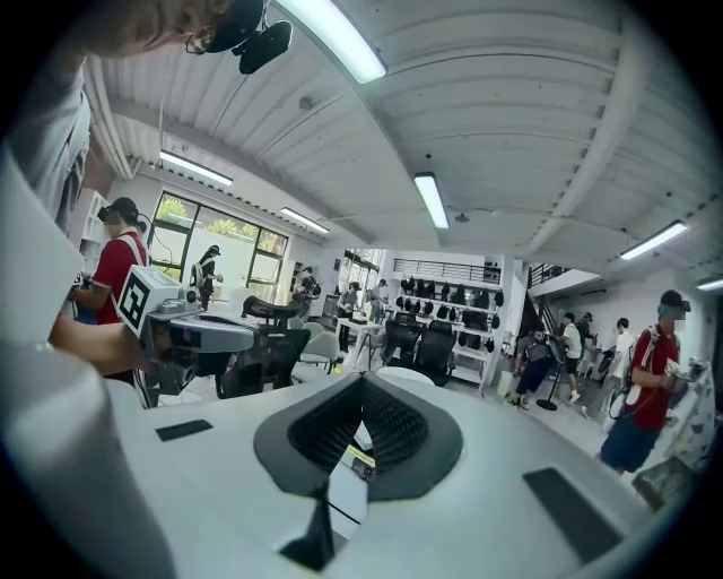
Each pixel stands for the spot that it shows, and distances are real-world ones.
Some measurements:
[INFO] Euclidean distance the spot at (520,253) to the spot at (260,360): 432 cm.
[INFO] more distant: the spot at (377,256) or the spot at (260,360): The spot at (377,256).
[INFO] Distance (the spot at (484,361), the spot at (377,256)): 407 cm.
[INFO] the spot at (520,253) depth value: 268 cm.
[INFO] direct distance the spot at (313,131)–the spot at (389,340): 278 cm.
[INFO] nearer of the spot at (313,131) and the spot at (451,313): The spot at (313,131).
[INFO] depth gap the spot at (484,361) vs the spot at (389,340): 54 cm.
